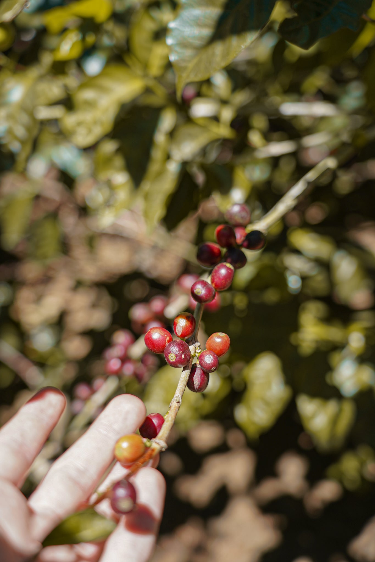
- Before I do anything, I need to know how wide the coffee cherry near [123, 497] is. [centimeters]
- Around 1.1 cm.
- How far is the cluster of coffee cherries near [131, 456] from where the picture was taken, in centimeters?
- Around 23.3 cm.
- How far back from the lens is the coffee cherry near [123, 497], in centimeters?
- Around 23.4 cm.
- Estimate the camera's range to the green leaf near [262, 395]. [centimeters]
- Around 38.1 cm.
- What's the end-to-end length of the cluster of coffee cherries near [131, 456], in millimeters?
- Around 46 mm.
